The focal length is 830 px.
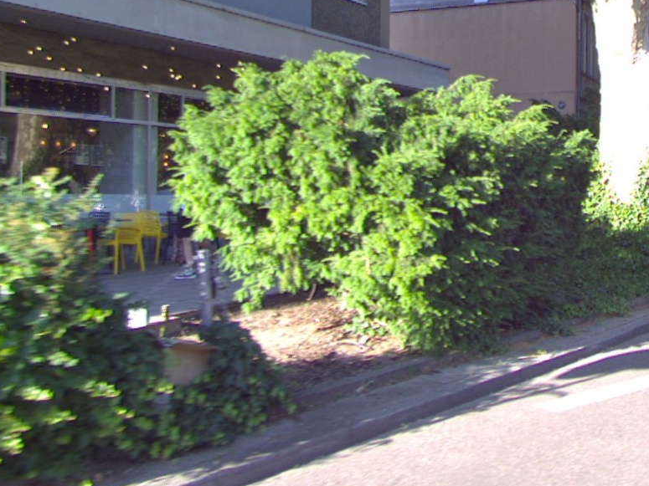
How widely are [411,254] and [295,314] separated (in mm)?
2434

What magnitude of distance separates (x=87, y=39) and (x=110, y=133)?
177 centimetres

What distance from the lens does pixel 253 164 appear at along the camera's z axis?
6.72 m

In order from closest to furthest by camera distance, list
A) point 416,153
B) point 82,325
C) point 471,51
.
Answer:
1. point 416,153
2. point 82,325
3. point 471,51

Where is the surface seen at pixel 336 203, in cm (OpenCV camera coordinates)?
(10, -29, 640)

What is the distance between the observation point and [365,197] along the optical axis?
6.18 meters

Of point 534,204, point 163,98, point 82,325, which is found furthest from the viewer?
point 163,98

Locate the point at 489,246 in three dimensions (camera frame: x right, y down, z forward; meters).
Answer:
(1.37, 0.03, 6.80)

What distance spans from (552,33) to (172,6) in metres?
21.3

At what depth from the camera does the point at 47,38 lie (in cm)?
1279

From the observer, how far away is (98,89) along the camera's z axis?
13617 mm

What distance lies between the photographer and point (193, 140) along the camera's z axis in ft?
24.1

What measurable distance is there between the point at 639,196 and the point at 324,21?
8.79 metres

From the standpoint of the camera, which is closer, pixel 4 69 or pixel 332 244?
pixel 332 244

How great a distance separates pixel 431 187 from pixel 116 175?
9188 mm

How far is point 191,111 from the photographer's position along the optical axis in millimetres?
7518

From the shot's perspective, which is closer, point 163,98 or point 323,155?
point 323,155

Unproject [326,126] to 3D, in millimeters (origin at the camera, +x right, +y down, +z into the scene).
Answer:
(28, -827, 6162)

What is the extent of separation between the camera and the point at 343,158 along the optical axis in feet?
20.6

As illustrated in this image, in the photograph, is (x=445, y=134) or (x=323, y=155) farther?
(x=445, y=134)

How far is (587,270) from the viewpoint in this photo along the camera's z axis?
10.1m

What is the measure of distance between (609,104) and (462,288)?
6.52 m

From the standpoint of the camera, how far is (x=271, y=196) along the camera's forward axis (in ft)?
22.5
